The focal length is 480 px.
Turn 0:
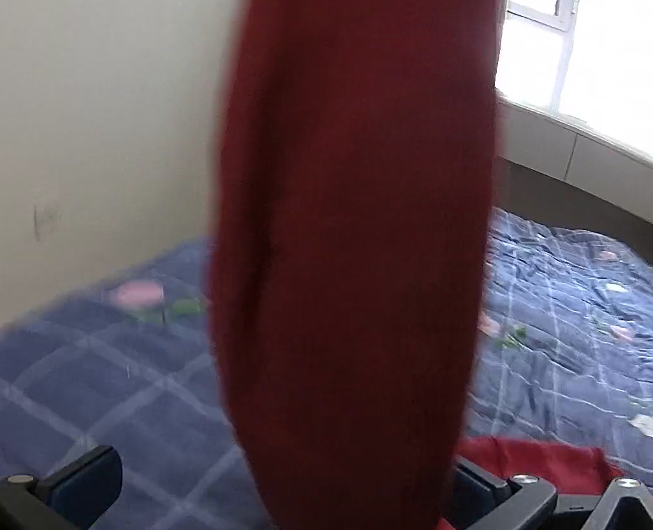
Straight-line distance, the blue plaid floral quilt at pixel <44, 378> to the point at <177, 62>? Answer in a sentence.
distance from the blue plaid floral quilt at pixel <44, 378> to the point at <177, 62> is roughly 1.344 m

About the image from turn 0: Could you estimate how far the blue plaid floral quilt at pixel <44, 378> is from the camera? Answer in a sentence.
From where the picture was taken, the blue plaid floral quilt at pixel <44, 378> is about 0.262 m away.

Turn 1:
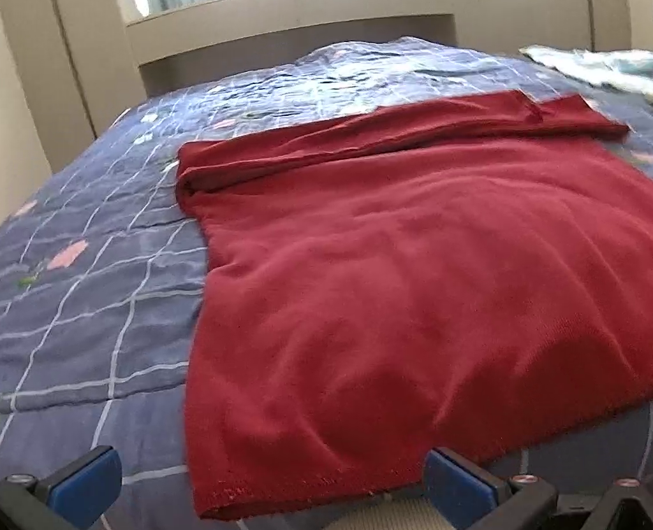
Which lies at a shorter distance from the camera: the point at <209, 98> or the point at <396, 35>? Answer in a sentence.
Of the point at <209, 98> and the point at <396, 35>, nearest the camera position is the point at <209, 98>.

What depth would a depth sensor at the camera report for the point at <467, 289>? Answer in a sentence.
The point at <467, 289> is at a depth of 0.240 m.

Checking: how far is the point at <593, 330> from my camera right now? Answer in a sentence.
The point at <593, 330> is at a depth of 0.195 m.

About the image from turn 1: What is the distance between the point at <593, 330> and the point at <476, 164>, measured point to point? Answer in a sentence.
distance from the point at <593, 330> to the point at <476, 164> is roughly 0.235 m

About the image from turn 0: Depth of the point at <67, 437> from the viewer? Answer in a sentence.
The point at <67, 437> is at a depth of 0.224 m.

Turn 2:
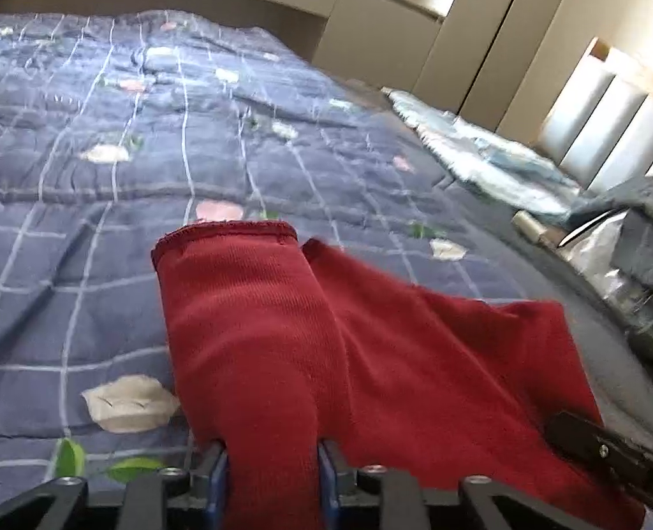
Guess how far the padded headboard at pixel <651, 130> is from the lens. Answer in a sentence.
Measured from the camera, the padded headboard at pixel <651, 130> is 1.252 m away.

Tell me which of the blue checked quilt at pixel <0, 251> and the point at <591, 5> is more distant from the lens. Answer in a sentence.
Between the blue checked quilt at pixel <0, 251> and the point at <591, 5>, the object deeper in the scene is the point at <591, 5>.

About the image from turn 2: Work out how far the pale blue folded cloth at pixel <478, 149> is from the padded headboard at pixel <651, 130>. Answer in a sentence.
A straight line from the pale blue folded cloth at pixel <478, 149> to the padded headboard at pixel <651, 130> would be 0.724 m long.

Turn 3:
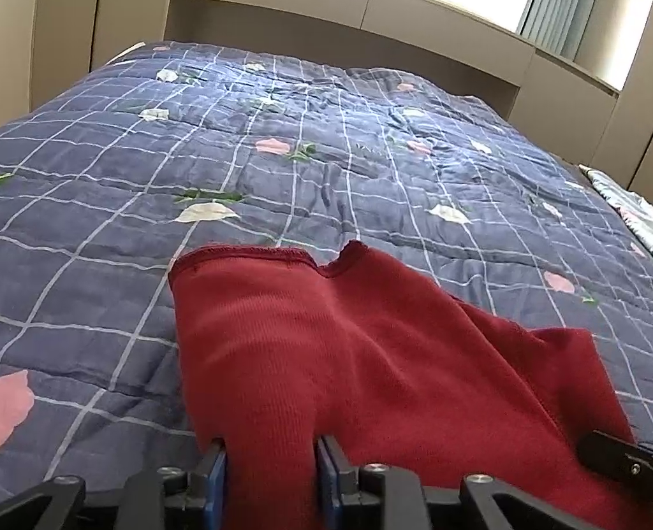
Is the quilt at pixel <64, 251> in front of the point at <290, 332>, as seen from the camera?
no

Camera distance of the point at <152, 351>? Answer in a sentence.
In this image, the depth of the point at <152, 351> is roughly 0.243 m.

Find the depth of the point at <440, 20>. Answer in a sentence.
The depth of the point at <440, 20> is 1.585 m.

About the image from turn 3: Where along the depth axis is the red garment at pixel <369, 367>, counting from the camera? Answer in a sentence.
The red garment at pixel <369, 367> is at a depth of 0.206 m.

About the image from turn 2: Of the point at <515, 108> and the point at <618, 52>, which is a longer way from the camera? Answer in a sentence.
Of the point at <515, 108> and the point at <618, 52>, the more remote from the camera is the point at <515, 108>.

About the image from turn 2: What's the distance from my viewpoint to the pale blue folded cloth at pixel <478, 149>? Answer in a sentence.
From the lens, the pale blue folded cloth at pixel <478, 149> is about 1.134 m away.

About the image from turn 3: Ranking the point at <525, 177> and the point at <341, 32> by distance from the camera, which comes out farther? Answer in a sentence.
Of the point at <525, 177> and the point at <341, 32>, the one farther from the camera is the point at <341, 32>.

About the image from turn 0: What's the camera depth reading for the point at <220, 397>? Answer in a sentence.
The point at <220, 397> sits 0.291 m from the camera.

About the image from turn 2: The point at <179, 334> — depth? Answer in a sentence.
The range from the camera to the point at <179, 334> is 0.189 m.

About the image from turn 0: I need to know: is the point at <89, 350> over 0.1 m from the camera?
yes

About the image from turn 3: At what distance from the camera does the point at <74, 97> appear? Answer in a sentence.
The point at <74, 97> appears at a camera distance of 0.592 m.

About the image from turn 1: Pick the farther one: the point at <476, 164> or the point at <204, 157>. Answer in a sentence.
From the camera's viewpoint, the farther of the point at <476, 164> and the point at <204, 157> is the point at <204, 157>.

